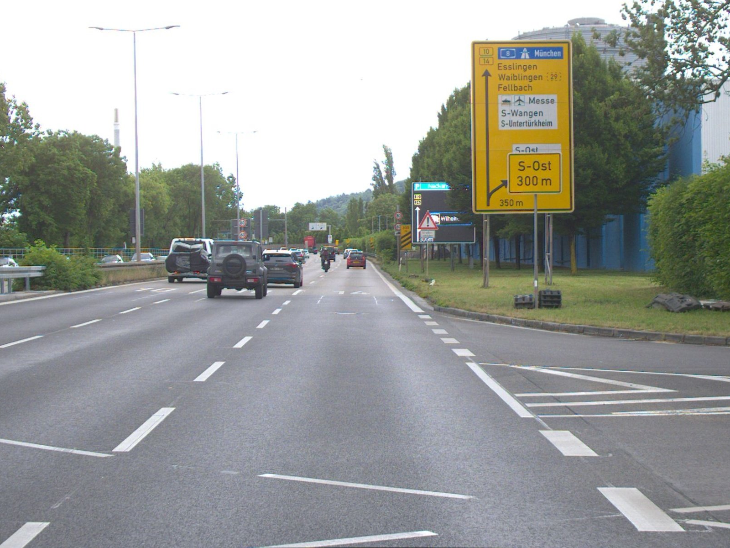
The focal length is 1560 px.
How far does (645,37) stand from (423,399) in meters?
26.4

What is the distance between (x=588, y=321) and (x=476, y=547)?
2129cm

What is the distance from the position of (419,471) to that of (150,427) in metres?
3.22

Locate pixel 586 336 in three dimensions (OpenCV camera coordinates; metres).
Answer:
(3.83, 1.07, 27.03)

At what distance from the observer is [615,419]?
557 inches

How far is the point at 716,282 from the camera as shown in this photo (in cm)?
3716

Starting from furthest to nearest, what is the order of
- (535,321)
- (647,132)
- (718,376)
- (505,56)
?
(647,132), (505,56), (535,321), (718,376)

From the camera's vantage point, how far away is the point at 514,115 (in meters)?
50.2

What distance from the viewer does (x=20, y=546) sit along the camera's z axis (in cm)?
821

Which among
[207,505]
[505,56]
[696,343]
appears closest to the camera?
[207,505]

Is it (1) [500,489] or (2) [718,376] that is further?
(2) [718,376]

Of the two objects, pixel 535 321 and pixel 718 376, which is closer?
pixel 718 376

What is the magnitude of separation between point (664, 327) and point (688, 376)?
322 inches

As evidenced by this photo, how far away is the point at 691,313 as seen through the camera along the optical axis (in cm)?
3041

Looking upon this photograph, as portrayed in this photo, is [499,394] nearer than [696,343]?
Yes

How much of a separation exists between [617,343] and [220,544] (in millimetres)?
17929

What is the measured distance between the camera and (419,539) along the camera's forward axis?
8528 mm

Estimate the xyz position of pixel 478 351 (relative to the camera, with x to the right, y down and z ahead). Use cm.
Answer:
(168, 113, 2306)

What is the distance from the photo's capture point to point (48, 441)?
40.0 ft

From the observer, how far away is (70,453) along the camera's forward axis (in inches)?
455

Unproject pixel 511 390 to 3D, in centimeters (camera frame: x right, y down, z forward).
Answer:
(157, 125, 1679)

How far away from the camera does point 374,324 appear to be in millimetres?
30129

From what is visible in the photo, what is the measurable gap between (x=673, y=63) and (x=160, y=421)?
32.0 metres
